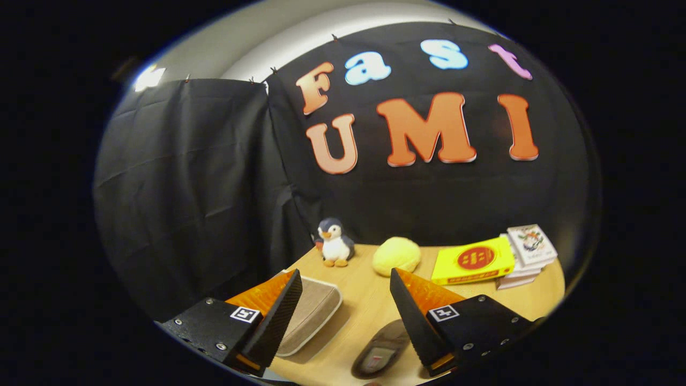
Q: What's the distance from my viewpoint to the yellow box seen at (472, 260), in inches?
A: 16.4 inches.
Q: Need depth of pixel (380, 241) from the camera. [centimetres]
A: 91.1 centimetres.
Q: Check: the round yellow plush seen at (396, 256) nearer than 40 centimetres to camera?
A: No.
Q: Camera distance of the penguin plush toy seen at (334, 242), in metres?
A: 0.693 metres.
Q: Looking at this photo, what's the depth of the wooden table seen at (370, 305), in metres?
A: 0.431 metres.
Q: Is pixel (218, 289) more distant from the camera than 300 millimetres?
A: Yes.
